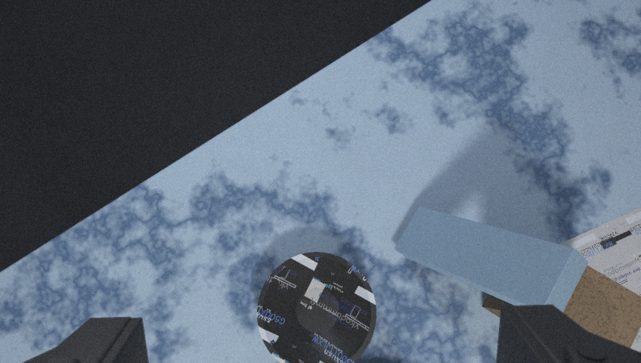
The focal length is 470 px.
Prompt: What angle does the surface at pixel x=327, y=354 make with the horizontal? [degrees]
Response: 44

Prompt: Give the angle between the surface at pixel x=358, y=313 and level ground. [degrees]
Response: 44

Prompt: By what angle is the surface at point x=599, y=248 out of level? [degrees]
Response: 0

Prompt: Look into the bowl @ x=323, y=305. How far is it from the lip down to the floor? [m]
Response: 0.03

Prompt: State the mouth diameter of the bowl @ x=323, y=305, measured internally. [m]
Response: 0.10

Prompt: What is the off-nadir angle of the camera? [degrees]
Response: 12

